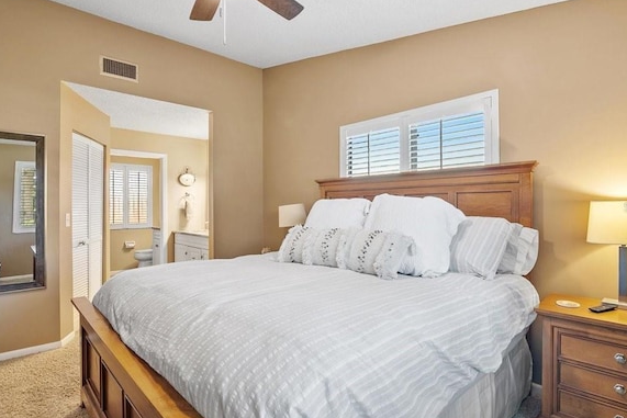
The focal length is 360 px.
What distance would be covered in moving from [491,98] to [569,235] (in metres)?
1.09

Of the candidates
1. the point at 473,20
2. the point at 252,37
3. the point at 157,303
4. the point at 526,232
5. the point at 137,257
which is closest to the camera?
the point at 157,303

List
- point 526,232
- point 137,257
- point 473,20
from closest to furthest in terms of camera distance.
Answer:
point 526,232 < point 473,20 < point 137,257

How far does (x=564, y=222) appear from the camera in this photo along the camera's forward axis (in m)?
2.28

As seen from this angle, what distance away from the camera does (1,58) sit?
9.62 ft

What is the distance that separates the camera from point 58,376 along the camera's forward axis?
108 inches

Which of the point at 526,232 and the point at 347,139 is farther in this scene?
the point at 347,139

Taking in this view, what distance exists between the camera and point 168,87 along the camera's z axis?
12.3 ft

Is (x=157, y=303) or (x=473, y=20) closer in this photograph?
(x=157, y=303)

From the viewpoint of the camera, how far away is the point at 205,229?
6.30m

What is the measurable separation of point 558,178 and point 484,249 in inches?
29.4

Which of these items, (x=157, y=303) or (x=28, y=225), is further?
(x=28, y=225)

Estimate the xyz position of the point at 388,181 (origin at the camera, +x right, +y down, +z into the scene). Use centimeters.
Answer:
(64, -24, 308)

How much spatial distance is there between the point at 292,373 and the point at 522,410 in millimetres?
1929

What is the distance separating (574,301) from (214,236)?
332cm

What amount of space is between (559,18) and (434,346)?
2339 millimetres

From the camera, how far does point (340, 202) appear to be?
2.97m

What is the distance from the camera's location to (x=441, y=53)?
9.51ft

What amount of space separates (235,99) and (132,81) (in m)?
1.09

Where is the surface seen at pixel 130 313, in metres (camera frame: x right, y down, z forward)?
(-0.84, 0.48, 1.71)

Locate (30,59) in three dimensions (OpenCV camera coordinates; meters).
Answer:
(-2.31, -1.22, 3.04)

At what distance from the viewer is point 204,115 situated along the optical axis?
4352mm

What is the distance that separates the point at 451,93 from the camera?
9.27 feet
